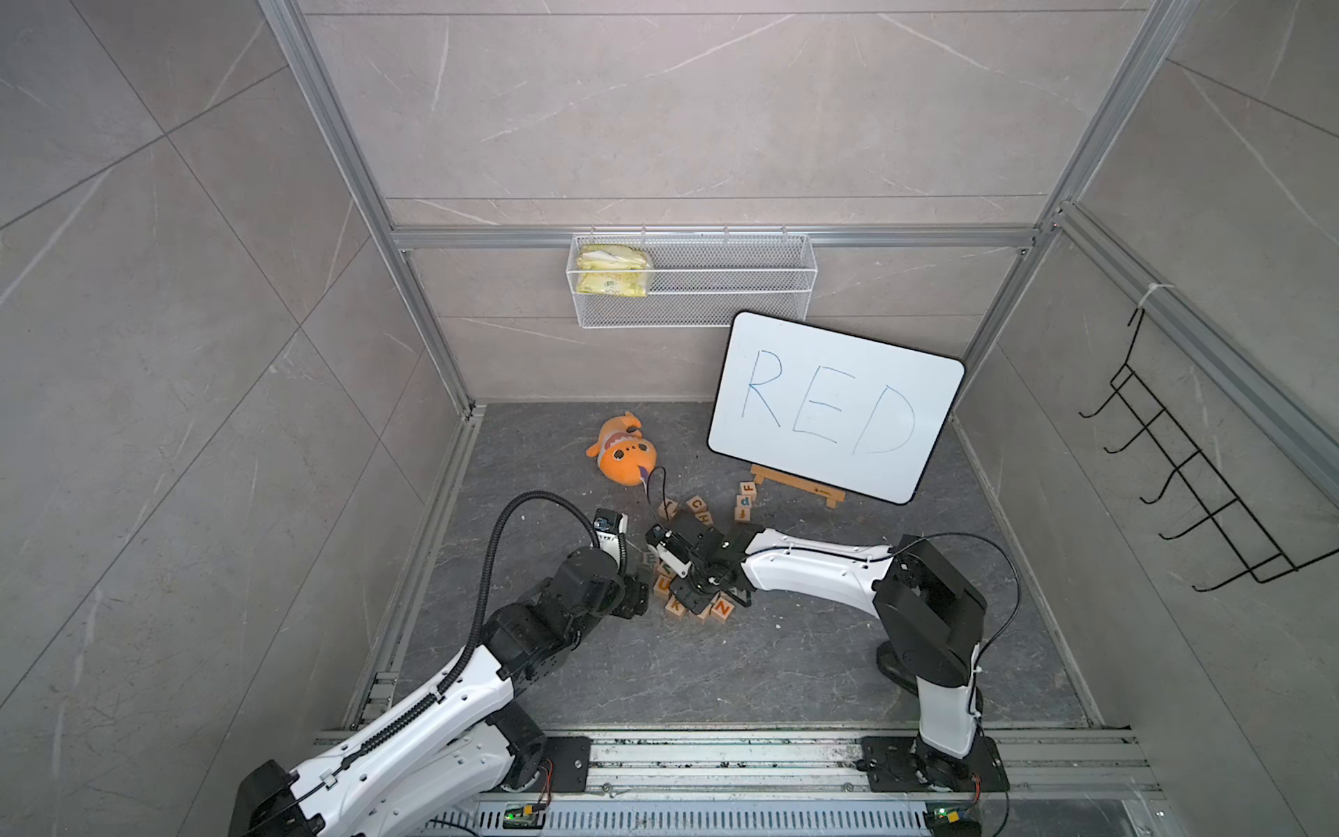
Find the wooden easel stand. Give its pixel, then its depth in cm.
(833, 496), 101.4 cm
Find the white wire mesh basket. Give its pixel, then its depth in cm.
(643, 277), 89.4 cm
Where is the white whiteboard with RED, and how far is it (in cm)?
(794, 399), 97.3 cm
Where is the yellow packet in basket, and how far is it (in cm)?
(618, 271), 89.4 cm
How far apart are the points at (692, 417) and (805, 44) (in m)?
0.718
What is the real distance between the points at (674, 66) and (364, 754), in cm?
91.5
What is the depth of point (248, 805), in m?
0.407
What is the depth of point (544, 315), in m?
1.080
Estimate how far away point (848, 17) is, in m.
0.705
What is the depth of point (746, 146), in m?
0.833
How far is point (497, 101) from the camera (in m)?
0.778
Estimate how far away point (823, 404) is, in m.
0.961
